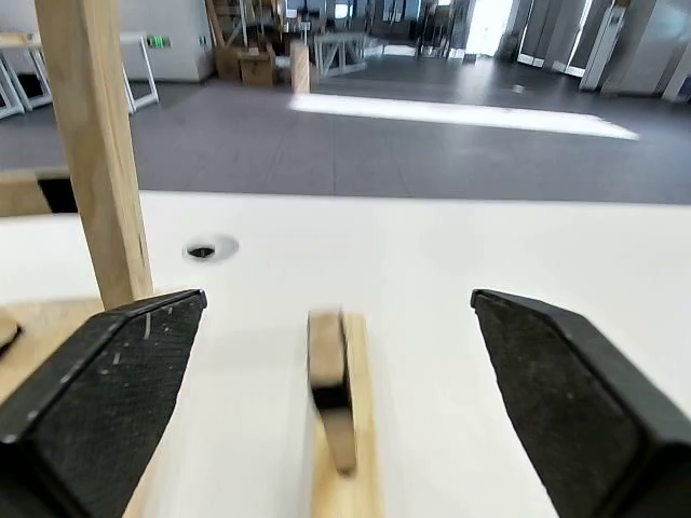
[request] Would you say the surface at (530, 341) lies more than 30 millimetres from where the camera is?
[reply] yep
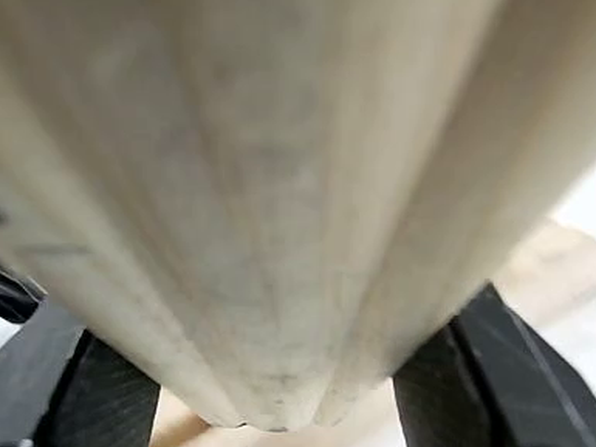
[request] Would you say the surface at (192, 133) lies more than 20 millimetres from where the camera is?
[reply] yep
